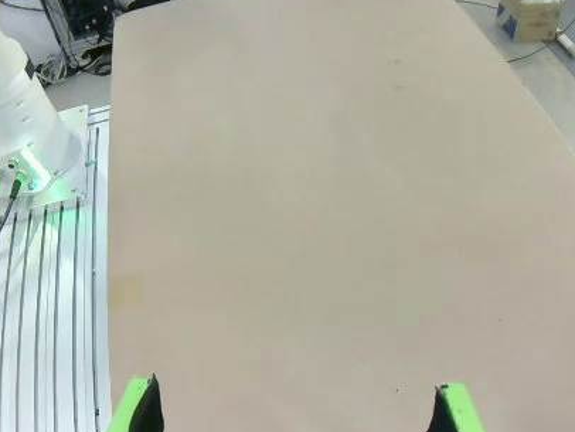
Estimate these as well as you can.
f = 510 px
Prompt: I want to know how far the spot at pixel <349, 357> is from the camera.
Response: Approximately 47 centimeters.

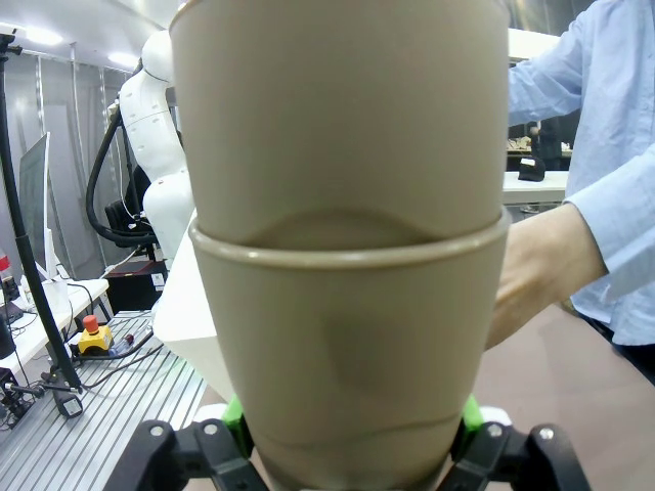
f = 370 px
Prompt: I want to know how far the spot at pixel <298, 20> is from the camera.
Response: Approximately 5 centimeters.

